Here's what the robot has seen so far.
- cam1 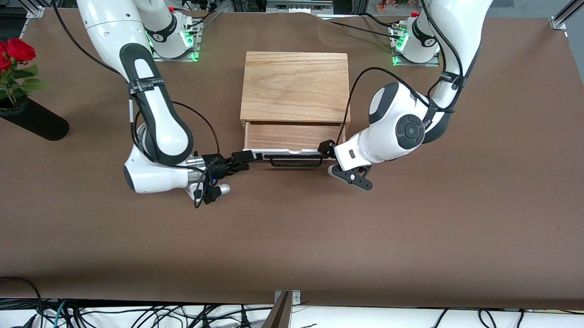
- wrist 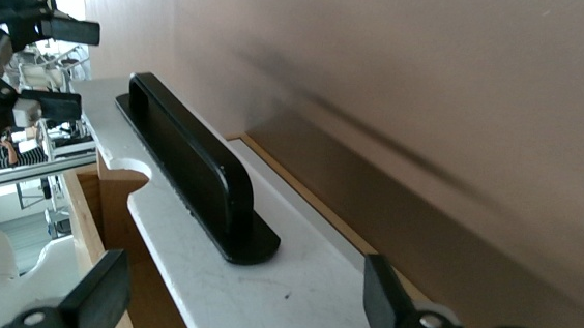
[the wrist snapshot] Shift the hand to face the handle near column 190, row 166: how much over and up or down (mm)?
39 to the left, then 21 up
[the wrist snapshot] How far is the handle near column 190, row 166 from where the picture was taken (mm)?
238
